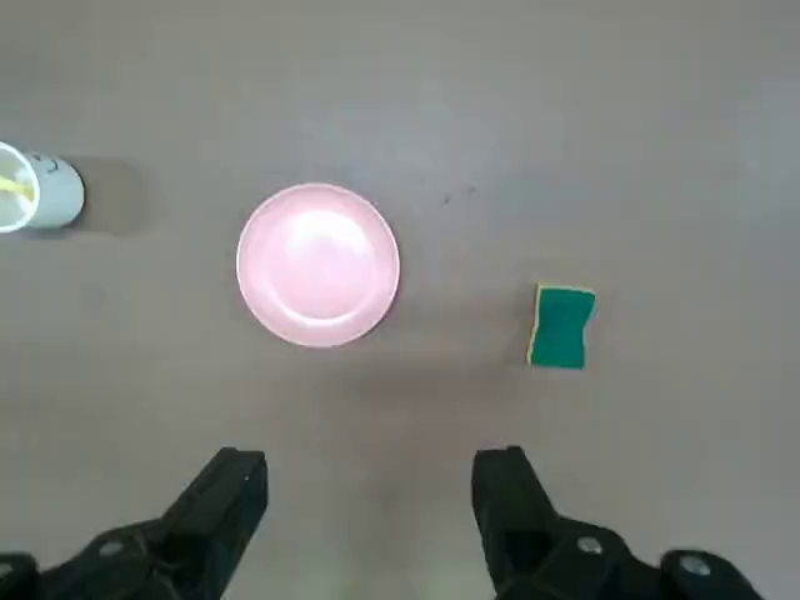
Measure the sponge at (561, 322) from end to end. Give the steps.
Real size: about 10.5 cm
Endpoints: (555, 367), (567, 286)
Size in pixels = sqrt((567 - 555)^2 + (367 - 286)^2) = 82 px
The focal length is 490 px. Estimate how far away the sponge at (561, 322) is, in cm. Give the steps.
Depth = focal length * real size / size in pixels = 490 * 10.5 / 82 = 62.7 cm
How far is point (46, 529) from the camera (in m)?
0.67
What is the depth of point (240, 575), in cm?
67.8
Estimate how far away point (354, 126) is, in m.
0.58
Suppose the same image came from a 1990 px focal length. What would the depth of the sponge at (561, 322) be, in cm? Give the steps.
Depth = focal length * real size / size in pixels = 1990 * 10.5 / 82 = 254.8 cm
